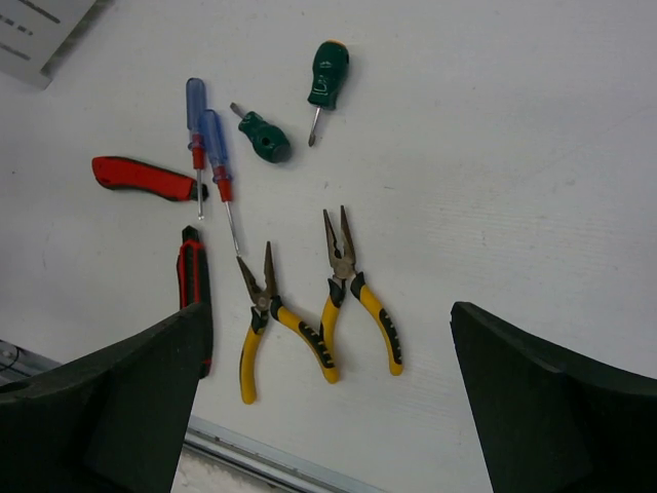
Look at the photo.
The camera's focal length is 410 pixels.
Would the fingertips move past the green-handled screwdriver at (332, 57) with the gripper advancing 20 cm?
no

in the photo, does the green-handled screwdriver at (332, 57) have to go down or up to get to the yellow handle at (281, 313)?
down

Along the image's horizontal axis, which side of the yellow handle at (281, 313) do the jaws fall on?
right

